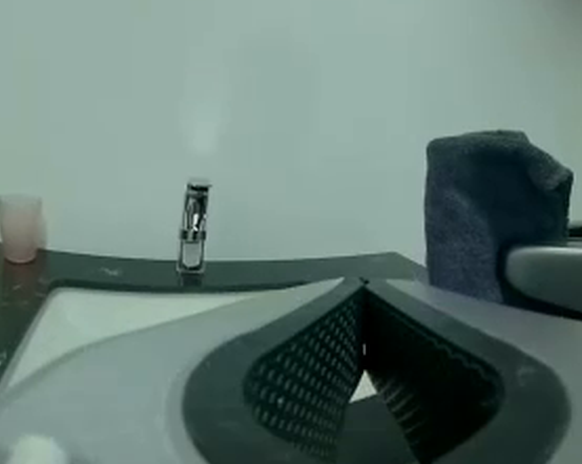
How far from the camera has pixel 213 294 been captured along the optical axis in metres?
0.560

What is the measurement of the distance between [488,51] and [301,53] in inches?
27.63

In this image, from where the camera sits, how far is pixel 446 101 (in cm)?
78.3

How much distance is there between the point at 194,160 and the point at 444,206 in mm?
552

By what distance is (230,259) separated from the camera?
2.228 feet

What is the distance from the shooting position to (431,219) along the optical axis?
0.144 m

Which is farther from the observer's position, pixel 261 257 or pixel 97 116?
pixel 261 257

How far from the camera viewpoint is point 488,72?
822mm

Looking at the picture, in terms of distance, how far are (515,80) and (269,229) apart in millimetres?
1030

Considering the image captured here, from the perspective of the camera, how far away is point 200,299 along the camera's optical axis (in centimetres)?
54.6

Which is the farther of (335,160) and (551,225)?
(335,160)

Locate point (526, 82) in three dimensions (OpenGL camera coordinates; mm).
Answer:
(904, 529, -909)

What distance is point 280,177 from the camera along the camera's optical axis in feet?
2.211

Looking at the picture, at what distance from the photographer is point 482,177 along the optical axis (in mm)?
120

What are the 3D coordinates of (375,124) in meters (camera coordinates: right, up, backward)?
(0.203, 0.257, -0.721)

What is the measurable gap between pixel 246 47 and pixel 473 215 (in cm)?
60.7

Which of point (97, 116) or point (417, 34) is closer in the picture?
point (97, 116)

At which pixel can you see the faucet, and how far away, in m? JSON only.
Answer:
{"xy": [192, 223], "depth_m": 0.564}
